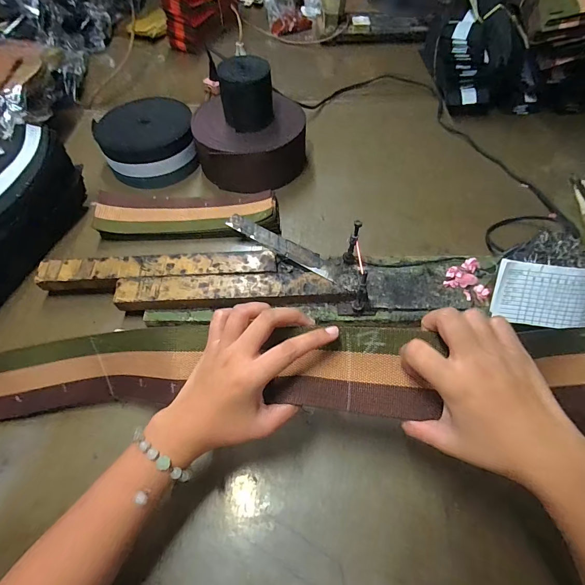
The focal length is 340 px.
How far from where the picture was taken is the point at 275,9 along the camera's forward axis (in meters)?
1.018

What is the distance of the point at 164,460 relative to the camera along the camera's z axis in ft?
0.872

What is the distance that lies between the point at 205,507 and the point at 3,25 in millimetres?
924

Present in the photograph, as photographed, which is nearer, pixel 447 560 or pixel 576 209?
pixel 447 560

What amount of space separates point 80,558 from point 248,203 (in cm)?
46.6

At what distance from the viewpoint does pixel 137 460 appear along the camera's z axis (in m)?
0.269

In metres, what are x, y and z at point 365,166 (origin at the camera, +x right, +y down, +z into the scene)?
(0.132, -0.228, 0.620)

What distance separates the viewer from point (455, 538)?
33.6 centimetres

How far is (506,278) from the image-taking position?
38.7 centimetres

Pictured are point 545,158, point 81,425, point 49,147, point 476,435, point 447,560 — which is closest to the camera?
point 476,435

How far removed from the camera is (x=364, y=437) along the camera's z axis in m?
0.383

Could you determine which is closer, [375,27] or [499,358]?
[499,358]

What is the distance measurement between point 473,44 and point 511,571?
82.5cm

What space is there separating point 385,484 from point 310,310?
0.216 metres

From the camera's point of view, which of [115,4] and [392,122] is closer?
[392,122]

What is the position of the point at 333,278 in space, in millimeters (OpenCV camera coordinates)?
(55, -18, 456)

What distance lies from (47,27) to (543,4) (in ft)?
3.100

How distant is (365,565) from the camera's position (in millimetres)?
326

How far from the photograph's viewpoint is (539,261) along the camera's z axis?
38.6 centimetres

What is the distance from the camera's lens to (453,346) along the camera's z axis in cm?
25.4

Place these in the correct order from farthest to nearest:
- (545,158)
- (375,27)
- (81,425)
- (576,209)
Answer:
(375,27) → (545,158) → (576,209) → (81,425)

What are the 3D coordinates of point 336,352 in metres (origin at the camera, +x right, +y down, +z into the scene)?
(0.039, 0.053, 0.303)

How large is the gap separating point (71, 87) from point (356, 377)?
0.892 metres
